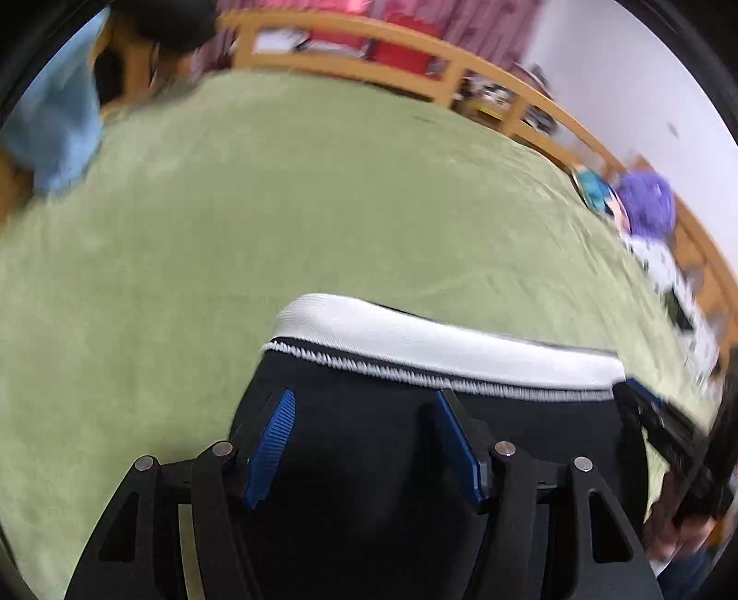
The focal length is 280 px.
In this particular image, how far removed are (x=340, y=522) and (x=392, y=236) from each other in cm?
24.1

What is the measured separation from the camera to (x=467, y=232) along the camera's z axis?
314mm

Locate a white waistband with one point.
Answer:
(443,344)

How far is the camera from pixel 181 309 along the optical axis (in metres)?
0.168

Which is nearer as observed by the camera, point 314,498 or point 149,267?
point 314,498

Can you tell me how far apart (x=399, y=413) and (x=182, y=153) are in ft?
1.350

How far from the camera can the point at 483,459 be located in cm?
7.0

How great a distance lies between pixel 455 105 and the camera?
1.347 m

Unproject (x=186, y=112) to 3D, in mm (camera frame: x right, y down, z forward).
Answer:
(-361, -419, 369)

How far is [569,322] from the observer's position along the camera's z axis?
282 millimetres

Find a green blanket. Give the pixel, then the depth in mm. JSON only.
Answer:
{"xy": [277, 208], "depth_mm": 251}

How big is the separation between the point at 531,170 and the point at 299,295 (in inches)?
32.20

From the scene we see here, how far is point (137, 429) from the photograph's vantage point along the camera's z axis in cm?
11.7

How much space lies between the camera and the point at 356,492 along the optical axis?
0.349ft

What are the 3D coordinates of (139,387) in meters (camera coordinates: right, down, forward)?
(-0.139, 0.042, 0.130)

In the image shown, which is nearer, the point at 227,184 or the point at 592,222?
the point at 227,184

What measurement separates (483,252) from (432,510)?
277 millimetres

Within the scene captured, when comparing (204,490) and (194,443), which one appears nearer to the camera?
(204,490)

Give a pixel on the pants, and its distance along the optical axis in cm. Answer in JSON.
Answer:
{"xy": [415, 443], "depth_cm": 12.1}

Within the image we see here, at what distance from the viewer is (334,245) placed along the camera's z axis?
0.787 ft
